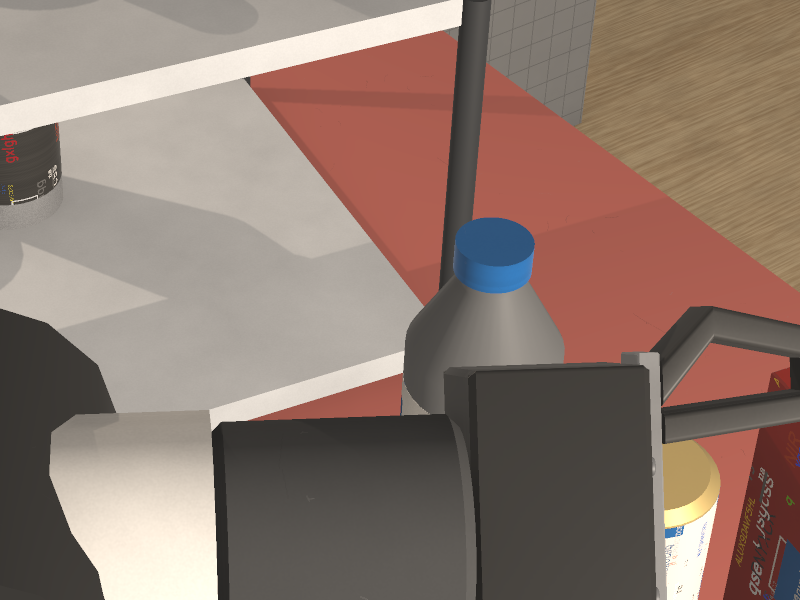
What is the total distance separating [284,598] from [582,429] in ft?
0.287

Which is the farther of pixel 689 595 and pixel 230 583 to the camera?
pixel 689 595

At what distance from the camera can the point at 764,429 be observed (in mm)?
772

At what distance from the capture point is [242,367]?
37.92 inches

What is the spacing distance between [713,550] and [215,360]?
0.789ft

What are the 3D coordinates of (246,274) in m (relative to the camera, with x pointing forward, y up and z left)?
(1.015, 0.012, 0.074)

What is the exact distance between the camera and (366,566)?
1.736ft

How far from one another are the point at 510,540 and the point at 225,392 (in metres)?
0.424

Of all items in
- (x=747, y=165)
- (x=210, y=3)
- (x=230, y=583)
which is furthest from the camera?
(x=747, y=165)

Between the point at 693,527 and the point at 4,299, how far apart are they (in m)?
0.391

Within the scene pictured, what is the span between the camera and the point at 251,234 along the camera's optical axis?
3.409 ft

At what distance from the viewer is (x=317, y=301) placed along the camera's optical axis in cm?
100.2

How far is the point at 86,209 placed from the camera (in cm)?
104.8

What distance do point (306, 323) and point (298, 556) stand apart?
465mm

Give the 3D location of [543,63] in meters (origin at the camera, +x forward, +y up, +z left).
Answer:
(2.202, 0.247, -0.150)

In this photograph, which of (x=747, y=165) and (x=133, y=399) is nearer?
(x=133, y=399)

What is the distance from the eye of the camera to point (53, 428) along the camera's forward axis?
538mm

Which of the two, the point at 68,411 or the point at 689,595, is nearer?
the point at 68,411

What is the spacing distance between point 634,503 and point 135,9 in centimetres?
38.4

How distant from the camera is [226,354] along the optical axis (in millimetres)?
970

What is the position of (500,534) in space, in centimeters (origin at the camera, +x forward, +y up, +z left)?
(53.9, -6.0, -2.6)

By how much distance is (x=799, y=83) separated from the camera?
2387 millimetres

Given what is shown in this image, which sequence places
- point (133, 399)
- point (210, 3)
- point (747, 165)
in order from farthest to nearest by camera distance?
point (747, 165) → point (133, 399) → point (210, 3)
